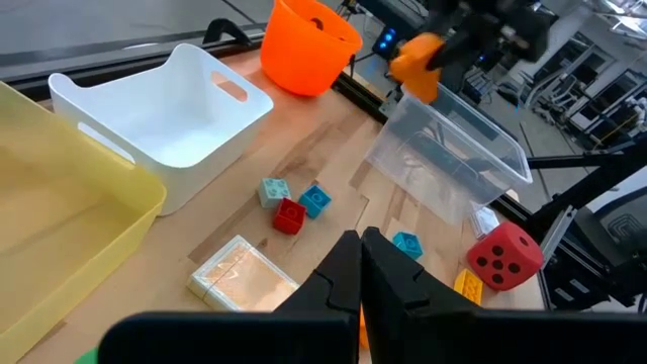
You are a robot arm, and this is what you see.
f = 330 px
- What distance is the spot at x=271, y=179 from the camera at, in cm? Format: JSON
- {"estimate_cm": 40.4}
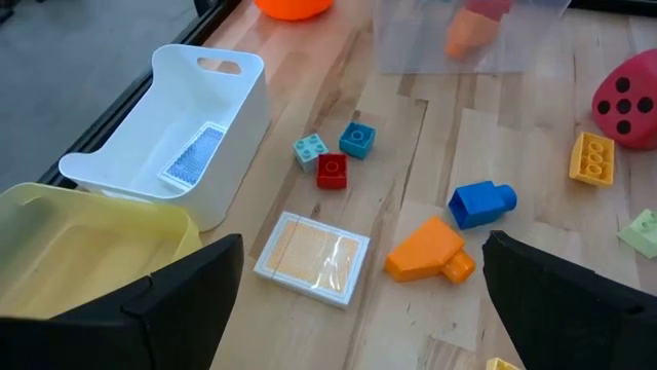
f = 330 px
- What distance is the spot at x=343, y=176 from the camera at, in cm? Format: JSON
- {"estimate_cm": 35.2}
